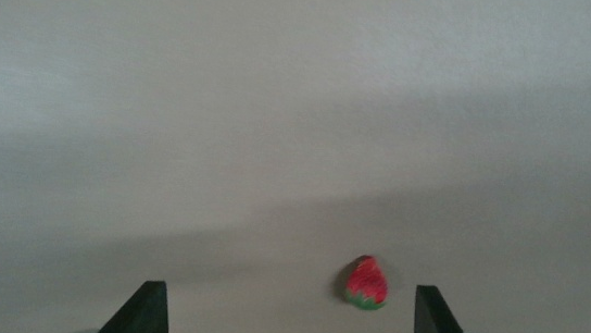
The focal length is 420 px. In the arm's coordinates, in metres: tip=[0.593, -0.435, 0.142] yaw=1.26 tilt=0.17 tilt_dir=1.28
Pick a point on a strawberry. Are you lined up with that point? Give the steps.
Strawberry: pixel (366, 285)
Where the gripper would land: (270, 219)
Offset right in the image ≈ 0.065 m
Offset up in the image ≈ -0.048 m
Image right, in the arm's axes = (cos(yaw), sin(yaw)) = (cos(1.26), sin(1.26)) = (0.306, 0.952)
Image up, in the arm's axes = (-sin(yaw), cos(yaw)) = (-0.952, 0.306)
Move = offset right · image right + offset up · image up = 0.065 · (0.306, 0.952) + (-0.048) · (-0.952, 0.306) = (0.066, 0.047) m
New position = tip + move = (0.593, -0.435) + (0.066, 0.047) = (0.659, -0.388) m
Distance to move = √(0.066² + 0.047²) = 0.081 m
Lined up (within 0.02 m)? 0.081 ≥ 0.02, so no
